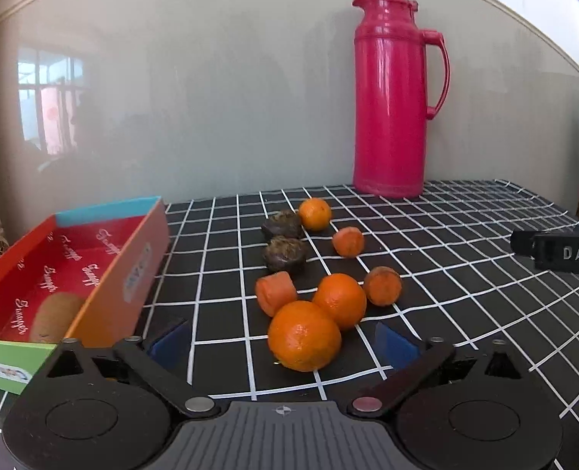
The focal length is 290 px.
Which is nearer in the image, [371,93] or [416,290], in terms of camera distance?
[416,290]

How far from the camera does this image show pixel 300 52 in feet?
1.43

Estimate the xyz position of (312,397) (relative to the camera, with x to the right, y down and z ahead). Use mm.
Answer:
(13, 90, 139)

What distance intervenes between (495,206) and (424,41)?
1.038 feet

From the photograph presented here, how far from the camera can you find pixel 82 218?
11.37 inches

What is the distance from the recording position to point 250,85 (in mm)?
446

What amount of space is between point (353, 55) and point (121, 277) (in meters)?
0.52

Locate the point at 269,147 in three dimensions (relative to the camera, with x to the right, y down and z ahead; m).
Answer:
(-0.036, -0.157, 0.496)

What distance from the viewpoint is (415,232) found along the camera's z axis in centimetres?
33.2

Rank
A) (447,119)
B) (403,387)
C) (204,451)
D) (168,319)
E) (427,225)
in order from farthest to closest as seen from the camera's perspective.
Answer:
(447,119) > (427,225) > (168,319) > (403,387) > (204,451)

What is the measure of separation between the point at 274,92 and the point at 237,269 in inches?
13.54

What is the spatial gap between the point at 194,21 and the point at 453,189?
1.904 ft

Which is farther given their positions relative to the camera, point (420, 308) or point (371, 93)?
point (371, 93)

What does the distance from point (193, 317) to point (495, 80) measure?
82.9 cm

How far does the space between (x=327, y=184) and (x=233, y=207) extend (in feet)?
0.67

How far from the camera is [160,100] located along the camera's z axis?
421mm

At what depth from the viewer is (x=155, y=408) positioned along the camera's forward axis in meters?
0.05

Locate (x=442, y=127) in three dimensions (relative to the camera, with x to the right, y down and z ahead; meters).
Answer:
(0.339, -0.244, 0.541)

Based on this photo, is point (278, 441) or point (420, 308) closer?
point (278, 441)

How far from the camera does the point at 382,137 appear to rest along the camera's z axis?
16.88 inches

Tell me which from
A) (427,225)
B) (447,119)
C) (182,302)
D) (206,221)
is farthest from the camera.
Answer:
(447,119)

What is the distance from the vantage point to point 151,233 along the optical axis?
0.25 metres

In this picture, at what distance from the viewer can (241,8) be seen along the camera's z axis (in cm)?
38.2
